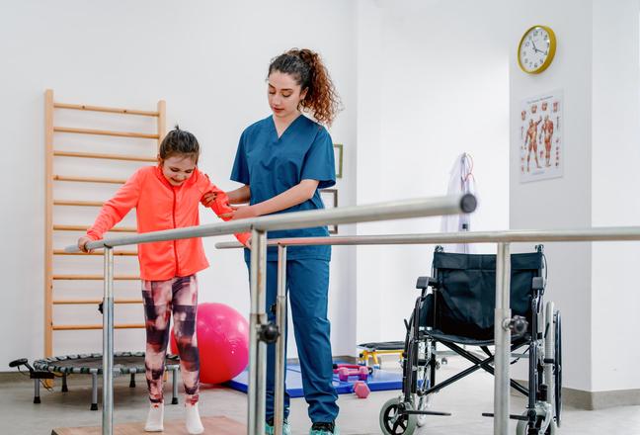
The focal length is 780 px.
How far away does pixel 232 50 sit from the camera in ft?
18.0

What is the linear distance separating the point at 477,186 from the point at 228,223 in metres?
5.83

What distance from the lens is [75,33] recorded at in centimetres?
498

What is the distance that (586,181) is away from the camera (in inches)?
166

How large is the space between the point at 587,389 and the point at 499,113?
3.64m

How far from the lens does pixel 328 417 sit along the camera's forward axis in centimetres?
256

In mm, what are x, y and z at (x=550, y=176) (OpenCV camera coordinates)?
(1323, -235, 4457)

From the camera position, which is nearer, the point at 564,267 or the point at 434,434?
the point at 434,434

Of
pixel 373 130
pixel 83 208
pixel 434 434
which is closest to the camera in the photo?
pixel 434 434

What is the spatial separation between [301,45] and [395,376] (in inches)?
97.4

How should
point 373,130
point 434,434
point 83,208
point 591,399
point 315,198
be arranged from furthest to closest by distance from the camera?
point 373,130
point 83,208
point 591,399
point 434,434
point 315,198

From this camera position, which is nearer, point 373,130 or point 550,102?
point 550,102

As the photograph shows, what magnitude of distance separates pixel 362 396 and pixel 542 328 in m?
1.51

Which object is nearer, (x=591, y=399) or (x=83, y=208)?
(x=591, y=399)

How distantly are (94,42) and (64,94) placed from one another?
40 cm

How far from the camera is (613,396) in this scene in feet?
13.8

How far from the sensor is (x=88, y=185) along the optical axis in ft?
16.3

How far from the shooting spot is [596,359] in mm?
4168

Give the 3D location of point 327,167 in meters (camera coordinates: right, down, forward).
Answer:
(0.02, -0.17, 2.59)

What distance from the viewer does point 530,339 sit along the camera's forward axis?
3.17m

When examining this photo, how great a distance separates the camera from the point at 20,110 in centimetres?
482

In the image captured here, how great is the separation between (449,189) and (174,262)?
428cm

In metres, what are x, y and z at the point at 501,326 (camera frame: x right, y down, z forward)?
(0.42, 0.25, 1.81)
